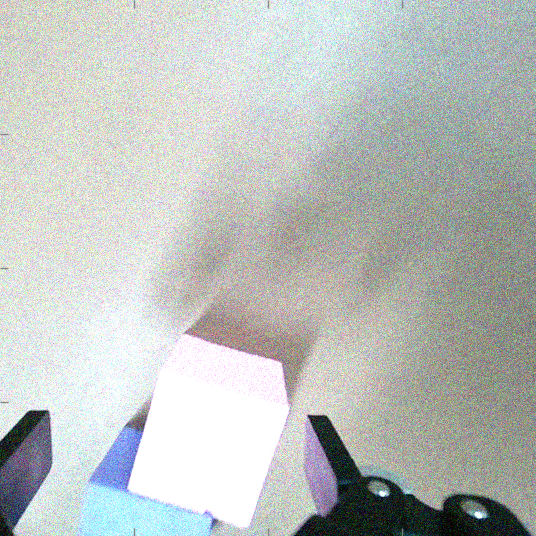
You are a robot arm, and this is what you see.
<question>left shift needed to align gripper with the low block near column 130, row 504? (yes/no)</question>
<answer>yes</answer>
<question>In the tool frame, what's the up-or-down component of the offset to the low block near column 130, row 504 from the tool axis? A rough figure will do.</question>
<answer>0.05 meters down</answer>
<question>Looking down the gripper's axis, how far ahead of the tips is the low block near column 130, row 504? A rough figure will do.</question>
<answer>roughly 0.04 meters</answer>
